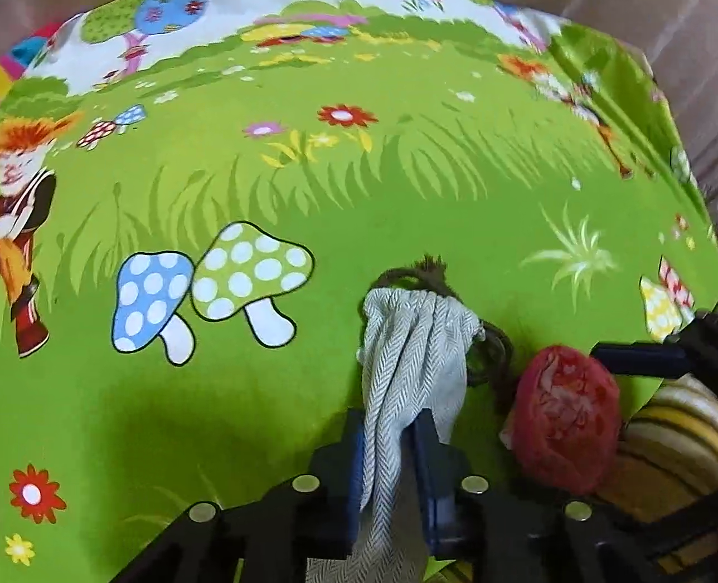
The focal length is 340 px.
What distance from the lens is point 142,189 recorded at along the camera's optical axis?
170 mm

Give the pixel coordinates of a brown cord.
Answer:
[495,352]

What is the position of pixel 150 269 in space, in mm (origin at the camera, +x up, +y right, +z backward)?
(13, -102, -147)

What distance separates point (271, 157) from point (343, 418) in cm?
15.2

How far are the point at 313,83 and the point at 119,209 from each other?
175 millimetres

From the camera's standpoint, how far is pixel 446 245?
17.6 cm

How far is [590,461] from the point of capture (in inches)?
4.27

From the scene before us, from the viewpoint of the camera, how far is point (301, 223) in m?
0.17

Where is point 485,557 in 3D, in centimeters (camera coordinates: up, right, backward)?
(-5.0, 2.3, -4.7)

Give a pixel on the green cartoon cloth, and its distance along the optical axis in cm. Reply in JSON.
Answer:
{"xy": [281, 193], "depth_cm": 17.7}

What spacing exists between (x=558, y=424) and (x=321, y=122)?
223mm

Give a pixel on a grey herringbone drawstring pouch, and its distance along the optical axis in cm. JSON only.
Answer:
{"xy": [412, 349], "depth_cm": 12.3}

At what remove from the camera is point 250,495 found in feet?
0.36

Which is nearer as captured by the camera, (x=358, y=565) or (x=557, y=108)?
(x=358, y=565)

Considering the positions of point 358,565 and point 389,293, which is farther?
point 389,293

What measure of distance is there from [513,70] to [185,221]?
42.1 centimetres

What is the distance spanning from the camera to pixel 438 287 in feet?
0.52

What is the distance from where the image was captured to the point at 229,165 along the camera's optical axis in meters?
0.18

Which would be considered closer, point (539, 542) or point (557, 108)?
point (539, 542)

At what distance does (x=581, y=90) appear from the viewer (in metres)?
0.38
